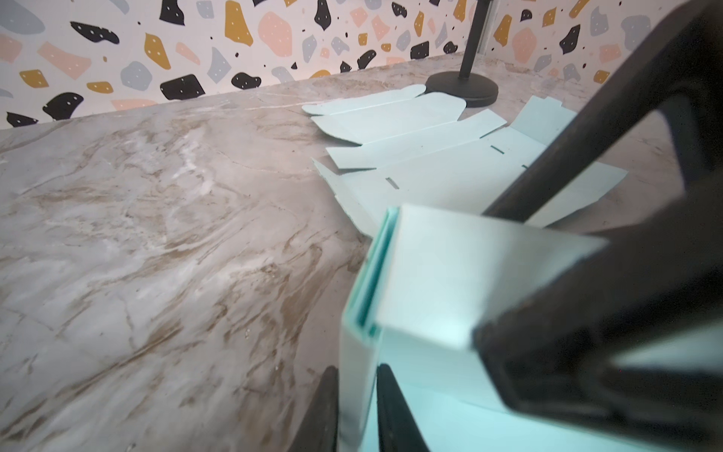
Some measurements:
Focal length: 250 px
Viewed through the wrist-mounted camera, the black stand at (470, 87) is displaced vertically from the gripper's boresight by 10.6 centimeters up.
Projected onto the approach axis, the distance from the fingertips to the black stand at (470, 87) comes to 38.3 centimeters.
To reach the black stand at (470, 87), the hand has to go right.
